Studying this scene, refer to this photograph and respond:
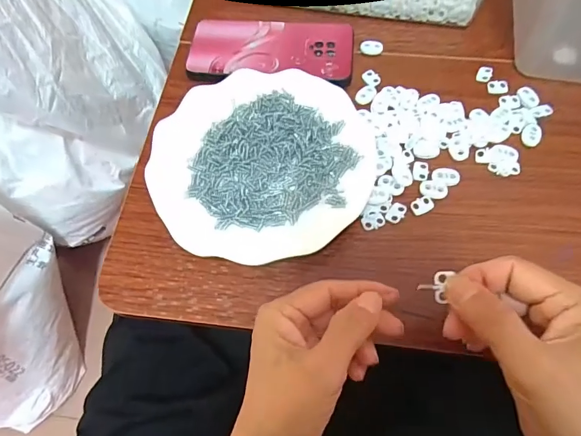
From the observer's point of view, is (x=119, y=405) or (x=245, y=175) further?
(x=119, y=405)

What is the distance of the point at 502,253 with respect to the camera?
319 mm

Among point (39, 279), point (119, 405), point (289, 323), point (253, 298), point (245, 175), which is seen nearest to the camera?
point (289, 323)

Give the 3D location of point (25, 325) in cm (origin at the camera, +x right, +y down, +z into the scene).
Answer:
(-42.5, 17.2, 64.9)

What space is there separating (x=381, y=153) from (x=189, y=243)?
7.07 inches

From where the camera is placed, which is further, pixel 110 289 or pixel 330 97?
pixel 330 97

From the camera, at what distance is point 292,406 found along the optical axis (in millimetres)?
206

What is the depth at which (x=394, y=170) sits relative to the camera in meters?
0.35

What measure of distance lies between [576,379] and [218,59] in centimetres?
38.1

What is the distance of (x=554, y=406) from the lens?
19.0 cm

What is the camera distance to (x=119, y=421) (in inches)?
15.09

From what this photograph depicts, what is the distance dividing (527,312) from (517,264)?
1.14 inches

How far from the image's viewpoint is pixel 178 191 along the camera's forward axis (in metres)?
0.33

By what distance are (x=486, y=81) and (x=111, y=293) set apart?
38.7 cm

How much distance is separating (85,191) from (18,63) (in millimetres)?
223

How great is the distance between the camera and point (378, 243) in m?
0.33

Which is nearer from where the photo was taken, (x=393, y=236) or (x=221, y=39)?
(x=393, y=236)

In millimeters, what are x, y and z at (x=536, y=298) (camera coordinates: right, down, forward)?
(138, 45, 226)

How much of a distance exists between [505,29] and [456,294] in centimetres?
33.5

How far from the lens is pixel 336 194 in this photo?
1.079ft

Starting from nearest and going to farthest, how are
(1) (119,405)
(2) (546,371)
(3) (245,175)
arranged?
(2) (546,371), (3) (245,175), (1) (119,405)

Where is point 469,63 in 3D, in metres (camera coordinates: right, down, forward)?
(0.178, -0.154, 0.403)

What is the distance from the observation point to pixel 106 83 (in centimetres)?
61.1
